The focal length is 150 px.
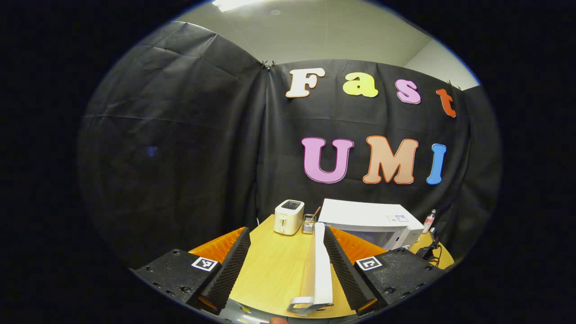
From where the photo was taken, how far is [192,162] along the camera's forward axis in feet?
1.724

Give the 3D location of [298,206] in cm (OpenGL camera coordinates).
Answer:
(5.5, -24.2, -70.3)

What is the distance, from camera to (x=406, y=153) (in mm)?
623

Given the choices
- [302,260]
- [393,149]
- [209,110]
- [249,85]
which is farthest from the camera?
[249,85]

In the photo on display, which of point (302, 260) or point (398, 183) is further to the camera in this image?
point (398, 183)

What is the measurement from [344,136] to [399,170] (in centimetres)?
40.6

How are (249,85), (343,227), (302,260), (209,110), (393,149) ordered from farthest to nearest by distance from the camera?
(249,85) → (393,149) → (209,110) → (302,260) → (343,227)

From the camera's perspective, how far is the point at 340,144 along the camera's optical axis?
0.784m

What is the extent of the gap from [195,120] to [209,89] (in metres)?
0.203

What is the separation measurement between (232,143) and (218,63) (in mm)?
549

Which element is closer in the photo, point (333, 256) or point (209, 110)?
point (333, 256)

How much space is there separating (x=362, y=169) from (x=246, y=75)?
990mm

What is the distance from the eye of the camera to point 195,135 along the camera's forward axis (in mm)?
524

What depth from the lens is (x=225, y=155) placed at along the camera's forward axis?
0.708m

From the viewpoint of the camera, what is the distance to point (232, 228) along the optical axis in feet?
2.518

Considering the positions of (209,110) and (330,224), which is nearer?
(330,224)

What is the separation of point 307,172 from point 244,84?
29.78 inches

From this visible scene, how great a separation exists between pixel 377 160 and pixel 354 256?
2.541 ft

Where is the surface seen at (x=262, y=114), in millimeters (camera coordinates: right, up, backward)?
(-184, 408, -959)

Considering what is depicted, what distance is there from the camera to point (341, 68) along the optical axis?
772 mm

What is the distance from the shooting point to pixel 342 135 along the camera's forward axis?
0.784 meters

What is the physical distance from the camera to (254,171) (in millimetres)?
925

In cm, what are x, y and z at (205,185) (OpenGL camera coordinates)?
(-38.8, -11.3, -59.2)
